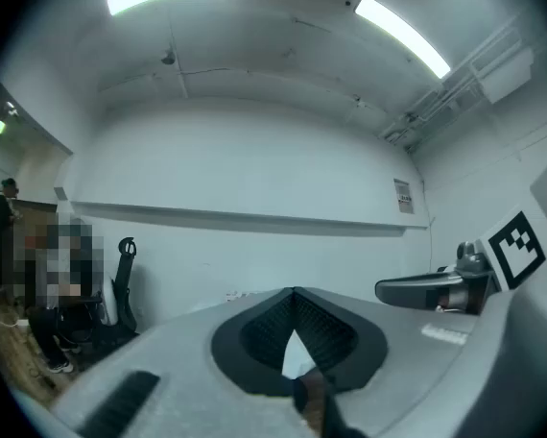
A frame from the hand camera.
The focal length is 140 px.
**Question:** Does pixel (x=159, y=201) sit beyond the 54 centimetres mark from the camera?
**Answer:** yep

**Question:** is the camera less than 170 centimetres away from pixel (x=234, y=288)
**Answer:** yep

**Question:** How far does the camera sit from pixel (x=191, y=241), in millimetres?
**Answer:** Along the camera's viewing axis, pixel (x=191, y=241) is 1342 millimetres out.

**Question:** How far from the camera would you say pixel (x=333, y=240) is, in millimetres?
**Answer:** From the lens, pixel (x=333, y=240) is about 1559 millimetres away.

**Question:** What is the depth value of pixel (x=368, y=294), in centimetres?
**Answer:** The camera sees pixel (x=368, y=294) at a depth of 148 centimetres.

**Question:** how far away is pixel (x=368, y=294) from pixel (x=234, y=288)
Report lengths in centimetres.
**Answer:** A string stretched from pixel (x=234, y=288) to pixel (x=368, y=294) would measure 159 centimetres.

